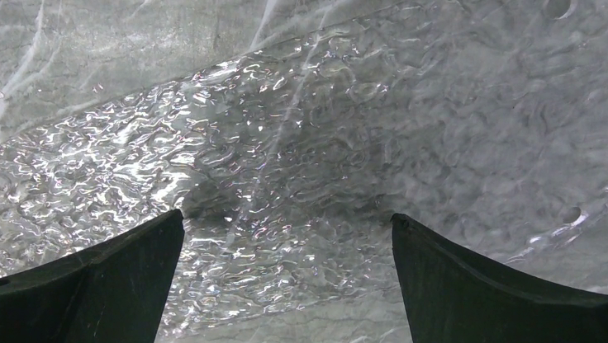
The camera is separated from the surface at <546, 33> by 12.7 cm.
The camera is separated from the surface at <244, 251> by 16.4 cm.
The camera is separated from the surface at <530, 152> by 14.3 cm.
